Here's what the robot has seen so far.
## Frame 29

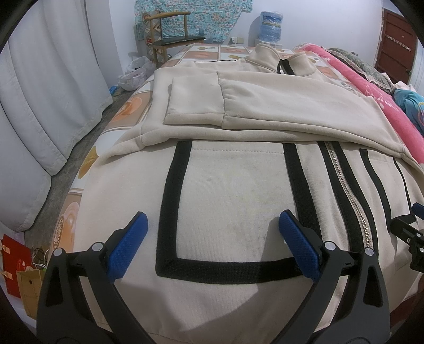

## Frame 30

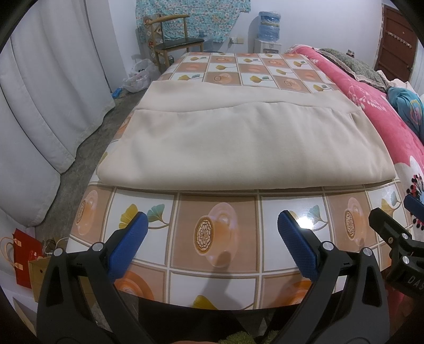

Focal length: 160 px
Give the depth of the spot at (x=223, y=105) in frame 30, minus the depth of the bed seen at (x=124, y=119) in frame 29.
52 millimeters
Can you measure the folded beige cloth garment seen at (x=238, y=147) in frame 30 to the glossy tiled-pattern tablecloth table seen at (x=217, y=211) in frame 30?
79 millimeters
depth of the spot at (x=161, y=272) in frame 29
89 millimeters
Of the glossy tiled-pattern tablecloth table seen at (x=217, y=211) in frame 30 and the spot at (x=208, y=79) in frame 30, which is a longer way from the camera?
the spot at (x=208, y=79) in frame 30
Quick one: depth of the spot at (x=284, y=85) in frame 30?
378 millimeters
